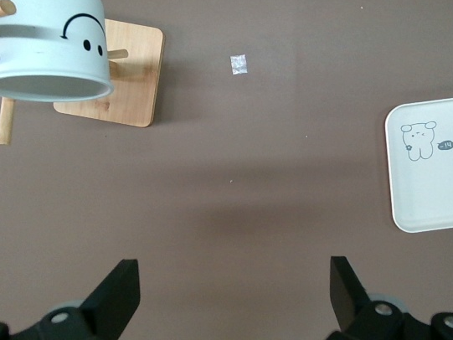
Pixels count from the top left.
### Would taping a card over the right half of the image leave the cup mostly uncovered?
yes

### Placing a thin print of this photo face down on a lightbox and looking down through the paper, which side would the cup appear on: right or left?
right

